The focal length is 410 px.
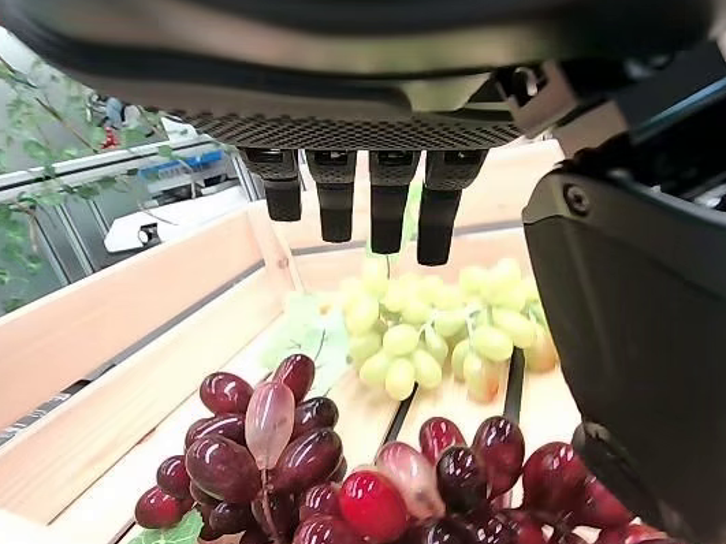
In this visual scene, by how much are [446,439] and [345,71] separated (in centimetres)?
16.6

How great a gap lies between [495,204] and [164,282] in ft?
0.993

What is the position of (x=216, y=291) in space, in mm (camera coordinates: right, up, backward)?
(-145, -20, -410)

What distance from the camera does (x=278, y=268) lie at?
47.5cm

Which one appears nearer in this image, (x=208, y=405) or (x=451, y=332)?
(x=208, y=405)

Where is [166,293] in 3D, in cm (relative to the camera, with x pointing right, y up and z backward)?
(-17.4, -1.9, -36.5)

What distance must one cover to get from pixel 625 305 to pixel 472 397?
21.3cm

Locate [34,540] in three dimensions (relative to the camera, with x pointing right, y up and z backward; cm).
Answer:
(-8.1, -6.6, -10.0)

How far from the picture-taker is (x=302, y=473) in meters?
0.168

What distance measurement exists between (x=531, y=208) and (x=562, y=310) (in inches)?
0.77

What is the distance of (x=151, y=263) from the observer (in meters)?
0.358

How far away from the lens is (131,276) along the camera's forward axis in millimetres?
341

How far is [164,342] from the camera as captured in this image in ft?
1.158

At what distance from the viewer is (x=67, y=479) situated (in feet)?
0.909

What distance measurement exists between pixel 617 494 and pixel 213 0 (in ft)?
0.342

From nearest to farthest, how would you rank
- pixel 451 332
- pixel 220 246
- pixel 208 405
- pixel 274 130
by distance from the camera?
pixel 274 130
pixel 208 405
pixel 451 332
pixel 220 246

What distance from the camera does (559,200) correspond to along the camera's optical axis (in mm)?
67

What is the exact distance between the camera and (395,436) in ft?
0.816

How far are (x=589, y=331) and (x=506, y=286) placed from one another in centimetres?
22.2

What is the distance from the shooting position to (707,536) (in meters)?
0.072

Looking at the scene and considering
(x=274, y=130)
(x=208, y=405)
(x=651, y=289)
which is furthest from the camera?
(x=208, y=405)

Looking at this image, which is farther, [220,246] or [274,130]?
[220,246]

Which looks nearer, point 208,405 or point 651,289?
point 651,289
